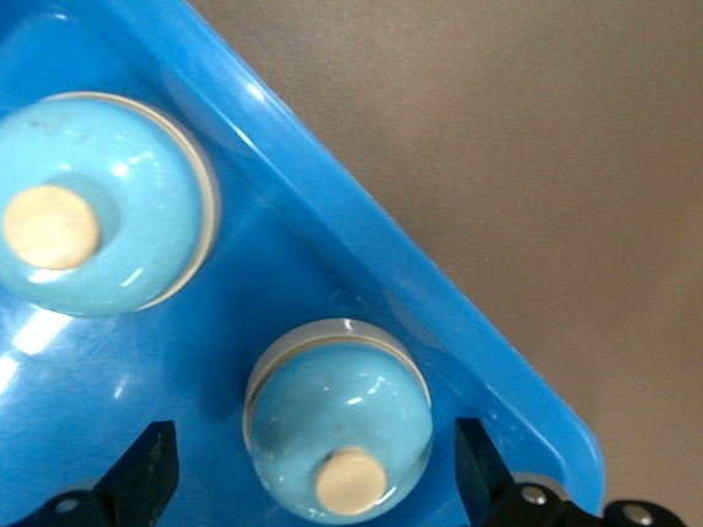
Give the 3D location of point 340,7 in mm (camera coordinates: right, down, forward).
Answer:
(-3, -78, 143)

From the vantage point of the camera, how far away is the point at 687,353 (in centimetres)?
19.1

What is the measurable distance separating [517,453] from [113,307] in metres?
0.14

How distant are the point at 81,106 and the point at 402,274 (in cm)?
9.0

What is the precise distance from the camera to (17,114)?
11.0 centimetres

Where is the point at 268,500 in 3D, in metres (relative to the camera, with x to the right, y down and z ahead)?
(-0.032, 0.090, 0.180)

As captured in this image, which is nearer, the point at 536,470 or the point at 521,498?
the point at 521,498

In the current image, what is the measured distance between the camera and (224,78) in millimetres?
112

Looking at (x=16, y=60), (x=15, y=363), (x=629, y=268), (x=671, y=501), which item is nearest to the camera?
(x=16, y=60)

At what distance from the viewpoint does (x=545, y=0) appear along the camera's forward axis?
15.0 cm

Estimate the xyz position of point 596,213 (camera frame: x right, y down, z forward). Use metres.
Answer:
(0.088, -0.018, 0.171)

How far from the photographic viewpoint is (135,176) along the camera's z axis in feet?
0.37

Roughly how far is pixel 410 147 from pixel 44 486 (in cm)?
17.3

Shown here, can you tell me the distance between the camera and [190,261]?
0.13m

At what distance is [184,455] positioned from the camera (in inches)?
6.70

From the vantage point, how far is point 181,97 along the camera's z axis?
0.400 feet

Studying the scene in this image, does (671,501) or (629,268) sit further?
(671,501)

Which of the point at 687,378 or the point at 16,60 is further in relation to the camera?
the point at 687,378

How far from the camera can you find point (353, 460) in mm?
133

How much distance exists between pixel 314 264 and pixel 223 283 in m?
0.03

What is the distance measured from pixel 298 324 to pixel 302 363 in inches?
0.87

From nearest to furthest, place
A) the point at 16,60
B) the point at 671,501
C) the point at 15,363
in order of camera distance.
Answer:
1. the point at 16,60
2. the point at 15,363
3. the point at 671,501

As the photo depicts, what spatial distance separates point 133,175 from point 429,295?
3.23 inches
